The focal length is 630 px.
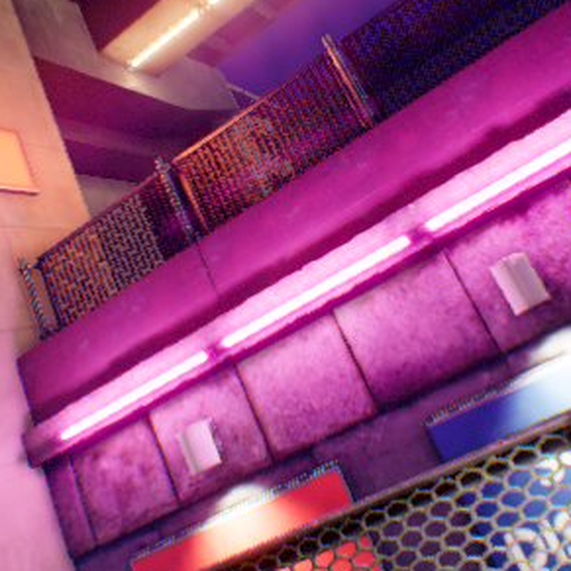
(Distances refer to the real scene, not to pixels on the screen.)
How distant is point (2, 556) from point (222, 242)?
12.4 ft

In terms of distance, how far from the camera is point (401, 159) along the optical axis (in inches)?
223

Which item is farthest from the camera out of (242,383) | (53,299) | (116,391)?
(53,299)

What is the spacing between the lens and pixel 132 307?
23.6 ft

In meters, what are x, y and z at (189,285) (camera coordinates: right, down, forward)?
(-1.00, -0.05, 6.82)

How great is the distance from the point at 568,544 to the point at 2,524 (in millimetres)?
5430

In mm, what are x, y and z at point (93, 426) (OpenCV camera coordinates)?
(-2036, 1430, 7189)

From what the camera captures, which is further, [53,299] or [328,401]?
[53,299]

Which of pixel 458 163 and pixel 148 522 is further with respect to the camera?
pixel 148 522

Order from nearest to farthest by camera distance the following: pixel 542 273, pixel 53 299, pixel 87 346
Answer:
pixel 542 273, pixel 87 346, pixel 53 299

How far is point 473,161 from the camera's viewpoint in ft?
17.6

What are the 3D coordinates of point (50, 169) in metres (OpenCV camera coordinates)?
(-3.72, -1.90, 9.97)

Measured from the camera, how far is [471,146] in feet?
17.6

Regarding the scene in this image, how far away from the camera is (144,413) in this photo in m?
7.07

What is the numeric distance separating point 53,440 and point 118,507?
103cm

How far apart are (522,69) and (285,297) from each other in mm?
2971

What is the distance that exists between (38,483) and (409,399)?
174 inches

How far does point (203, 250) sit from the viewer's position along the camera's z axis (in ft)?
22.0

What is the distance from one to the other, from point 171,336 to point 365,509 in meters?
5.47

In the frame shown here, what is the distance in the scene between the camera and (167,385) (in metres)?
6.71

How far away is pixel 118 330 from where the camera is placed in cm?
728

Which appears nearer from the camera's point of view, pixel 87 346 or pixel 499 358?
pixel 499 358

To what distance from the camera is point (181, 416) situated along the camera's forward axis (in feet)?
22.5
